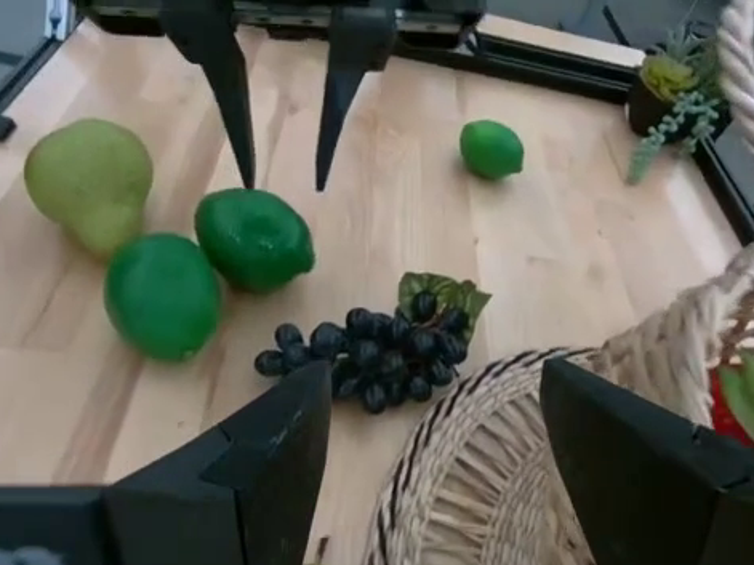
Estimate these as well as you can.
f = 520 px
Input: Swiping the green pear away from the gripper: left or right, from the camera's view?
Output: left
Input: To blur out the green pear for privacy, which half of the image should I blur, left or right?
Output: left
